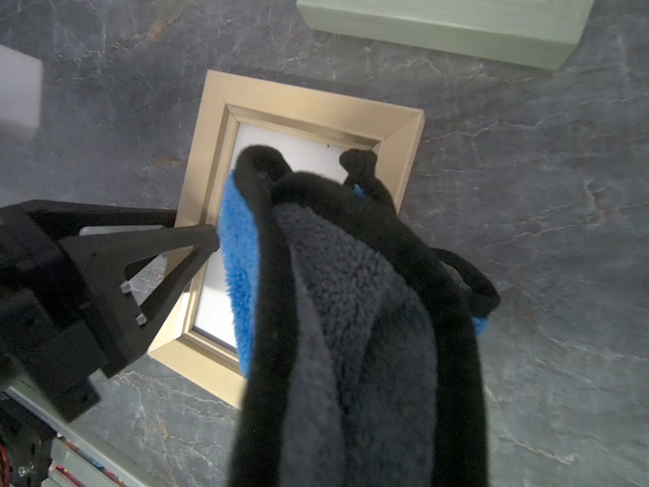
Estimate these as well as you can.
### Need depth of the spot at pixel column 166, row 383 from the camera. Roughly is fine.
approx. 23 centimeters

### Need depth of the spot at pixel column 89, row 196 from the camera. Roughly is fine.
approx. 25 centimeters

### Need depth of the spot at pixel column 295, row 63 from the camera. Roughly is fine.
approx. 18 centimeters

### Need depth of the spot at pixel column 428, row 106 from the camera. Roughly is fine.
approx. 16 centimeters

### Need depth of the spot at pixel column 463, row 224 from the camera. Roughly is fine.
approx. 15 centimeters

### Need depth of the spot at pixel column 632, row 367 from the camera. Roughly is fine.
approx. 13 centimeters

